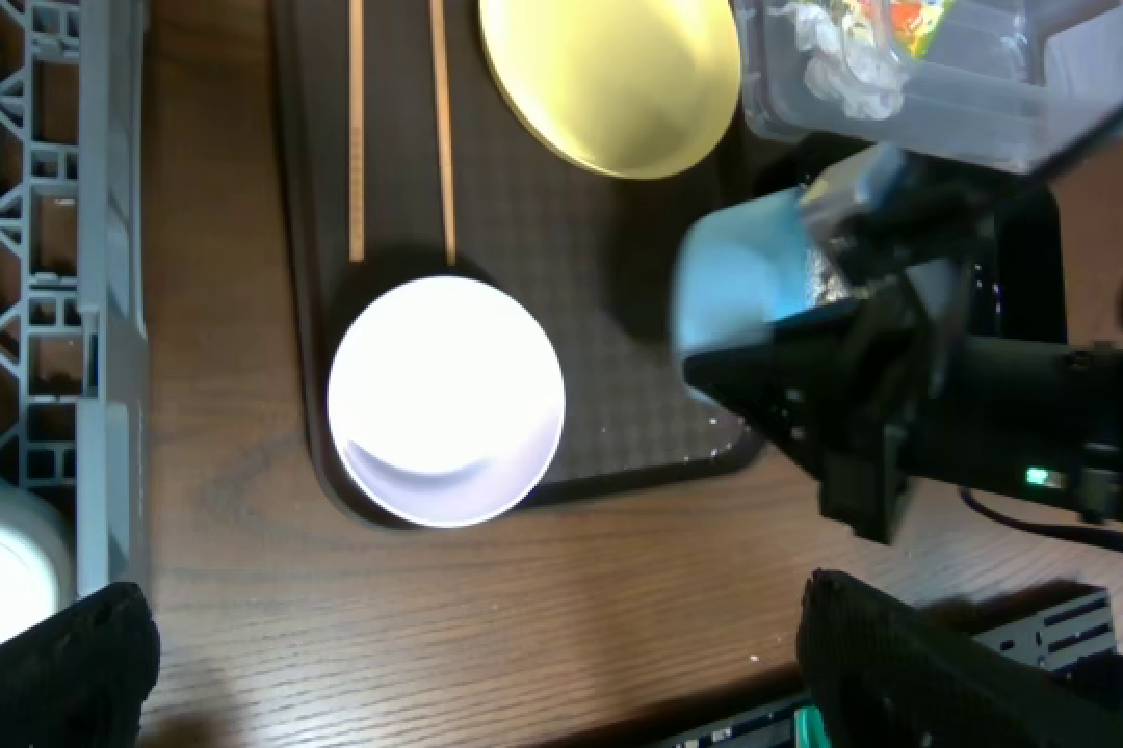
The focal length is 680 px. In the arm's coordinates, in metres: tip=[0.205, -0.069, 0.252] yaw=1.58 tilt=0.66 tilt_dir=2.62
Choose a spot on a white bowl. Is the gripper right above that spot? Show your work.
White bowl: pixel (446, 381)
Spot straight below the gripper: (270, 490)
Gap right in the image: about 0.089 m
Gap up in the image: about 0.057 m
Image right, in the arm's axes = (cos(yaw), sin(yaw)) = (cos(1.58), sin(1.58)) = (-0.009, 1.000)
Image up, in the arm's axes = (-sin(yaw), cos(yaw)) = (-1.000, -0.009)
Move = gap right * image right + gap up * image up = 0.089 * (-0.009, 1.000) + 0.057 * (-1.000, -0.009) = (-0.058, 0.088) m
Goal = tip + move = (0.205, -0.069) + (-0.058, 0.088) = (0.147, 0.019) m
Distance to move = sqrt((-0.058)^2 + 0.088^2) = 0.105 m
Lined up (within 0.02 m)? 0.105 >= 0.02, so no
